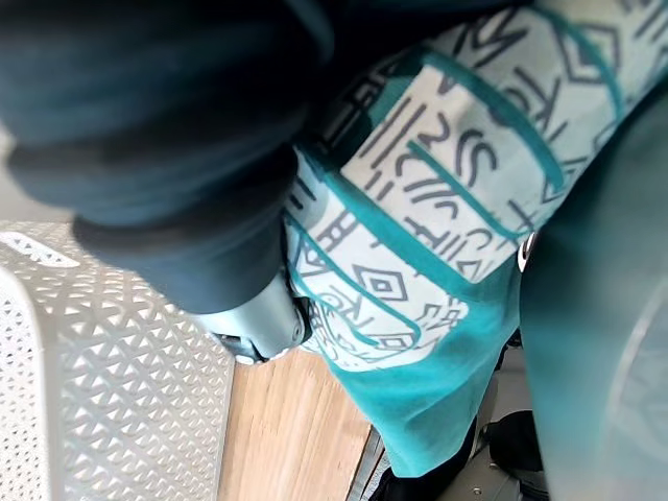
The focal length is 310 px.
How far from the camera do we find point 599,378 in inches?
3.05

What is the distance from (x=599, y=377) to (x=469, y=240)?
0.053 meters

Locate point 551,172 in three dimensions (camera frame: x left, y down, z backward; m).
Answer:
(-0.042, -0.017, -0.058)

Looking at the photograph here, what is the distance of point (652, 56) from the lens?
0.049 meters

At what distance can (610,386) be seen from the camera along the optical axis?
75mm

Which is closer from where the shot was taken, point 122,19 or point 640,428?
point 122,19

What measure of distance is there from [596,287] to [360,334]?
59mm

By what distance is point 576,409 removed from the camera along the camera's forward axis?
0.084m

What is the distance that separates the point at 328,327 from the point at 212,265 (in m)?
0.033

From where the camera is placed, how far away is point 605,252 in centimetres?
7.5

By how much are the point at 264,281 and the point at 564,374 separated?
0.279 ft

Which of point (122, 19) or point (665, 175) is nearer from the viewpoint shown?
point (122, 19)

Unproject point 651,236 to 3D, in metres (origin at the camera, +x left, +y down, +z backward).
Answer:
(-0.071, -0.006, -0.067)

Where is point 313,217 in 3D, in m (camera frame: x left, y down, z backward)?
(0.002, -0.009, -0.063)

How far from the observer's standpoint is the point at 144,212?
0.051m

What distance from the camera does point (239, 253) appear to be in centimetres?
6.2

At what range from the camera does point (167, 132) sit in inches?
1.71

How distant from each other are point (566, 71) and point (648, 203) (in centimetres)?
4.0

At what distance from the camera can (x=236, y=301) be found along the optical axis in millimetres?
70

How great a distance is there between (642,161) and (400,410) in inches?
3.40
